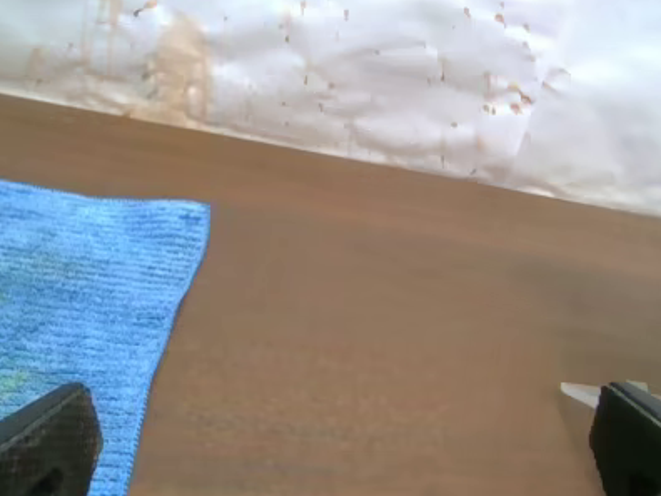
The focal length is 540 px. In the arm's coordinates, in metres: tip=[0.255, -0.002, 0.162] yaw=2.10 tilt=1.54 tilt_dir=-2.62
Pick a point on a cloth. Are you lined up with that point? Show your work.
Cloth: at (0, 288)
Spot straight below the gripper: below the picture
Error right in the picture ≈ -0.187 m
Error up in the picture ≈ 0.189 m
Picture right, in the arm's axes = (cos(yaw), sin(yaw)) = (cos(2.10), sin(2.10)) = (-0.505, 0.863)
Picture up, in the arm's axes = (-sin(yaw), cos(yaw)) = (-0.863, -0.505)
Move = error right · picture right + error up · picture up = -0.187 · (-0.505, 0.863) + 0.189 · (-0.863, -0.505) = (-0.069, -0.257) m
Goal = tip + move = (0.255, -0.002) + (-0.069, -0.257) = (0.186, -0.259) m
Length of the move = √((-0.069)² + (-0.257)²) = 0.266 m
Lined up (within 0.02 m)? 0.266 ≥ 0.02, so no
